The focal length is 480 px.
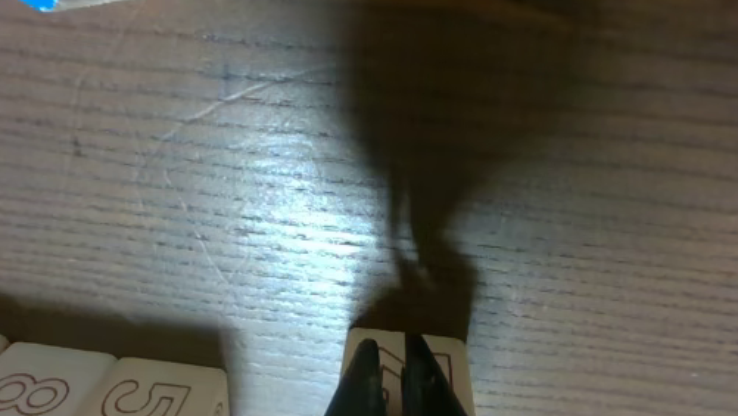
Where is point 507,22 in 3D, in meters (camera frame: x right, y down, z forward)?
(0.025, -0.033, 0.084)

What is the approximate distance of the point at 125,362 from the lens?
5.10 inches

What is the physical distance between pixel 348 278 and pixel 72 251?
6.7 cm

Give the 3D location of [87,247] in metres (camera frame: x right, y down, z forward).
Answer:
(-0.068, 0.009, 0.116)

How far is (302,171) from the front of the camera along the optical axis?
0.332 feet

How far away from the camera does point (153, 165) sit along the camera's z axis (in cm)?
10.4

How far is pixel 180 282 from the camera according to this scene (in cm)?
11.8

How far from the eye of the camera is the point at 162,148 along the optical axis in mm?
101

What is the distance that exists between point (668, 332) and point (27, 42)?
0.153 m

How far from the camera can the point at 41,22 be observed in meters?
0.091

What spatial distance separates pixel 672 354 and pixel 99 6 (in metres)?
0.147

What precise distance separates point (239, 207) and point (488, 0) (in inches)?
2.59

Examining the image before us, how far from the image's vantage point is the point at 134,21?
90 millimetres

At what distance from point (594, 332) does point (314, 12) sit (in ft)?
0.316

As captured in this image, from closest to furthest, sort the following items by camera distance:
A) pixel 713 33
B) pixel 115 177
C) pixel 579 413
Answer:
pixel 713 33 → pixel 115 177 → pixel 579 413

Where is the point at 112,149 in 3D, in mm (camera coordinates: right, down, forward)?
(-55, -12, 103)

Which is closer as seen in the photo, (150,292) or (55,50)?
(55,50)

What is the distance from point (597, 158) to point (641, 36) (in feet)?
0.078

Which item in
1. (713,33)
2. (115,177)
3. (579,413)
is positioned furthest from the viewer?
(579,413)

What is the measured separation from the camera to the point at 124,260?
0.382 feet

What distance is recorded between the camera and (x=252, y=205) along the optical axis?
0.348ft

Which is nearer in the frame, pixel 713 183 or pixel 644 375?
pixel 713 183
